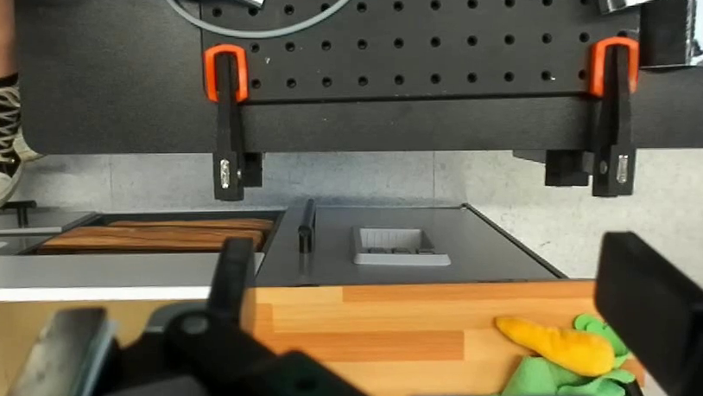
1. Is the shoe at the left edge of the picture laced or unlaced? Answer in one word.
Laced
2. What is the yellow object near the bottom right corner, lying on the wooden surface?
A toy carrot with green leaves
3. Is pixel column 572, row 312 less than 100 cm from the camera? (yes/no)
yes
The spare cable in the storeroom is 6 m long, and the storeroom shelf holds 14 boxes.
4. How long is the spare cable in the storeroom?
6 m
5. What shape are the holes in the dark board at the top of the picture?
The holes are round.
